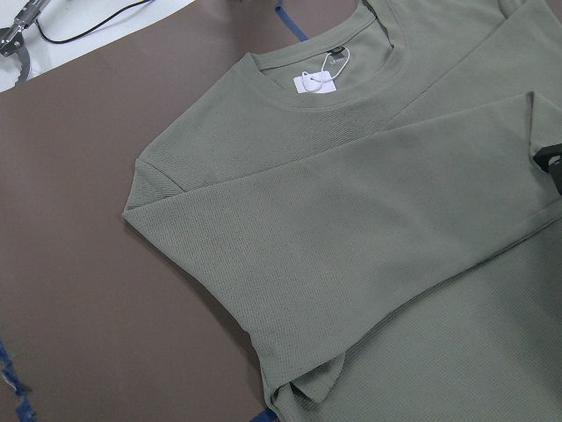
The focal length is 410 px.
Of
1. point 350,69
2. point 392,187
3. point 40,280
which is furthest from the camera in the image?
point 350,69

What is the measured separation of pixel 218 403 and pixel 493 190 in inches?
12.24

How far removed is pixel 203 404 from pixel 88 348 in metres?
0.101

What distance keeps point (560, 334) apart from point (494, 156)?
6.78 inches

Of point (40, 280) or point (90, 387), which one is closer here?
point (90, 387)

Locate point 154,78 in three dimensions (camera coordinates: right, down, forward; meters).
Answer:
(-0.134, -0.142, 0.430)

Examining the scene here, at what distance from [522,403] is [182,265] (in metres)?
0.291

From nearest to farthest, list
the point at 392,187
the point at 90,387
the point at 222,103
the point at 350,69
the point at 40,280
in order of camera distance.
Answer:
the point at 90,387
the point at 40,280
the point at 392,187
the point at 222,103
the point at 350,69

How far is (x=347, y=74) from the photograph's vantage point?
444 mm

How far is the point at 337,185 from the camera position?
0.384 metres

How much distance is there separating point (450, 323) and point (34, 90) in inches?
17.94

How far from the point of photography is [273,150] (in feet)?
1.309

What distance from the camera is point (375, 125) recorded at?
0.418m

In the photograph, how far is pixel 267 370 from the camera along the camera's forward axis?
0.306 metres

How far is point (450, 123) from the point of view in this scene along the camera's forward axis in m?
0.421

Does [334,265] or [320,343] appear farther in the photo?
[334,265]

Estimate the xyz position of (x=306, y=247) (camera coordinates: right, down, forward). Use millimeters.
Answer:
(22, 30, 356)

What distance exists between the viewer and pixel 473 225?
0.372 meters

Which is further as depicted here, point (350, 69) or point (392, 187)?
point (350, 69)

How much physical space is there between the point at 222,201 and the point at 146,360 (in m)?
0.145

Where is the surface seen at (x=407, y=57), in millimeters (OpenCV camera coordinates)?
(140, -174, 457)

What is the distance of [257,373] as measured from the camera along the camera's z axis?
31.9cm

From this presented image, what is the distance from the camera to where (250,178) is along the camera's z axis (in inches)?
15.03
